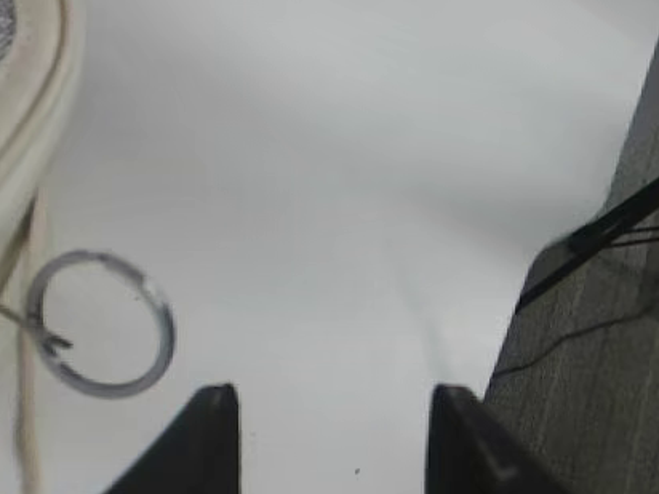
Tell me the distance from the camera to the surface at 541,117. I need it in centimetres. 33.8 cm from the camera.
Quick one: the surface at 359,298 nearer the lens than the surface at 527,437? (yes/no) Yes
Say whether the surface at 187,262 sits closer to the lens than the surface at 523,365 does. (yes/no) Yes
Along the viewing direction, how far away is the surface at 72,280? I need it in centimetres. It's roughly 24.4 cm from the lens.
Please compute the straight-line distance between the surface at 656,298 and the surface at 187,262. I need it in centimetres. ~131.8 cm
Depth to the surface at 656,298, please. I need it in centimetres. Estimated at 141.3 cm.
